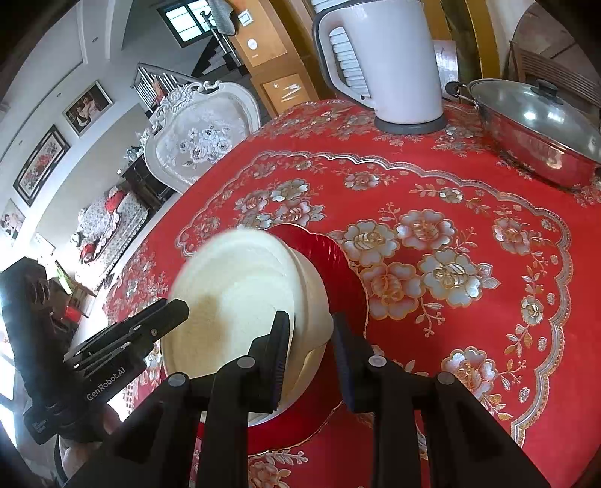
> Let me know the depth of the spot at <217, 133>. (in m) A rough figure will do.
Maybe 0.76 metres.
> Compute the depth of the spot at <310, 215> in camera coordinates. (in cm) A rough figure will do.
About 29 centimetres.
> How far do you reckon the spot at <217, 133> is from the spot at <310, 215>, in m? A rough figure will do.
The distance is about 0.73 metres.
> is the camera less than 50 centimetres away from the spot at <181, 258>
Yes
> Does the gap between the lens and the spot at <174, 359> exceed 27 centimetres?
No
